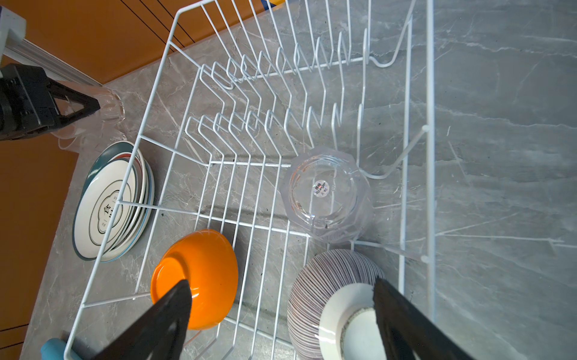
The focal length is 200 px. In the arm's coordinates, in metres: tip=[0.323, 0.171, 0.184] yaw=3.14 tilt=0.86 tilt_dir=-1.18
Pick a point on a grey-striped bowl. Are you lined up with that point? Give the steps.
Grey-striped bowl: pixel (339, 268)
Spot straight below the gripper: (326, 266)
Offset right in the image ≈ 0.012 m
Offset up in the image ≈ -0.001 m
Image right, in the arm's axes = (cos(yaw), sin(yaw)) = (cos(3.14), sin(3.14)) = (-1.000, 0.002)
Image up, in the arm's axes = (-sin(yaw), cos(yaw)) = (-0.002, -1.000)
Move = offset right · image right + offset up · image up = 0.012 · (-1.000, 0.002) + (-0.001) · (-0.002, -1.000) = (-0.012, 0.001) m
Goal = tip + move = (0.323, 0.171) + (-0.012, 0.001) = (0.311, 0.172) m
Length of the move = √((-0.012)² + 0.001²) = 0.012 m
Lined up (within 0.02 m)? 0.012 < 0.02, so yes
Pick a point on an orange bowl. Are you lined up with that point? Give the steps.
Orange bowl: pixel (199, 259)
Spot straight below the gripper: (326, 266)
Offset right in the image ≈ -0.147 m
Offset up in the image ≈ 0.004 m
Image right, in the arm's axes = (cos(yaw), sin(yaw)) = (cos(3.14), sin(3.14)) = (-1.000, 0.002)
Image up, in the arm's axes = (-sin(yaw), cos(yaw)) = (-0.002, -1.000)
Move = offset right · image right + offset up · image up = -0.147 · (-1.000, 0.002) + 0.004 · (-0.002, -1.000) = (0.147, -0.004) m
Goal = tip + move = (0.323, 0.171) + (0.147, -0.004) = (0.470, 0.167) m
Length of the move = √(0.147² + (-0.004)²) = 0.147 m
Lined up (within 0.02 m)? 0.147 ≥ 0.02, so no
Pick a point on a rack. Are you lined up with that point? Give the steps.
Rack: pixel (275, 89)
Spot straight below the gripper: (326, 266)
Offset right in the image ≈ -0.081 m
Offset up in the image ≈ 0.258 m
Image right, in the arm's axes = (cos(yaw), sin(yaw)) = (cos(3.14), sin(3.14)) = (-1.000, 0.002)
Image up, in the arm's axes = (-sin(yaw), cos(yaw)) = (-0.002, -1.000)
Move = offset right · image right + offset up · image up = -0.081 · (-1.000, 0.002) + 0.258 · (-0.002, -1.000) = (0.080, -0.258) m
Goal = tip + move = (0.323, 0.171) + (0.080, -0.258) = (0.403, -0.087) m
Length of the move = √(0.080² + (-0.258)²) = 0.270 m
Lined up (within 0.02 m)? 0.270 ≥ 0.02, so no
